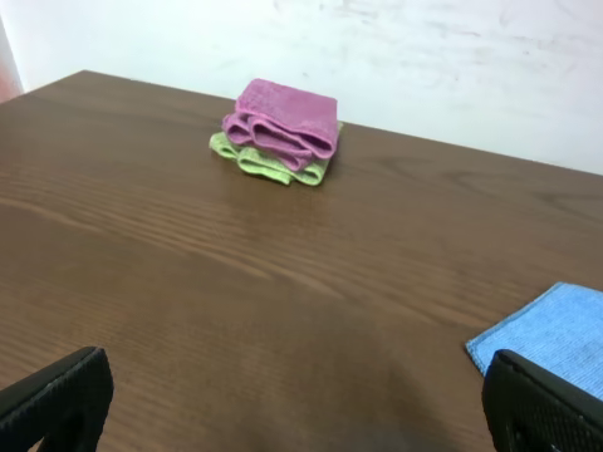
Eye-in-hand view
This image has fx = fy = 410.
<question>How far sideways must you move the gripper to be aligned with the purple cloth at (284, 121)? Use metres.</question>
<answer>Left: 0.010m.</answer>
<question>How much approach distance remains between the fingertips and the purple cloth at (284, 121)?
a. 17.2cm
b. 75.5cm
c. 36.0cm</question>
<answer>c.</answer>
